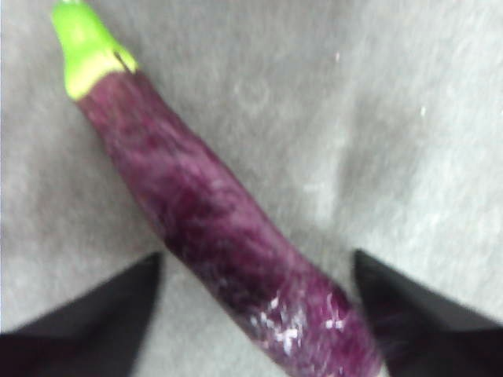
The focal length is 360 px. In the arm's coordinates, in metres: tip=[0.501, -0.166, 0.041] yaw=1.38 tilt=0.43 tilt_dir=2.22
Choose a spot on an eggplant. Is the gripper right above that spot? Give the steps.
Eggplant: at (229, 236)
Where the gripper would land: (257, 261)
Gap right in the picture ≈ -0.014 m
Gap up in the picture ≈ 0.013 m
Picture right, in the arm's axes = (cos(yaw), sin(yaw)) = (cos(1.38), sin(1.38)) = (0.190, 0.982)
Picture up, in the arm's axes = (-sin(yaw), cos(yaw)) = (-0.982, 0.190)
Move = gap right · picture right + gap up · picture up = -0.014 · (0.190, 0.982) + 0.013 · (-0.982, 0.190) = (-0.015, -0.011) m
Goal = tip + move = (0.501, -0.166) + (-0.015, -0.011) = (0.486, -0.177) m
Length of the move = √((-0.015)² + (-0.011)²) = 0.019 m
Lined up (within 0.02 m)? 0.019 < 0.02, so yes
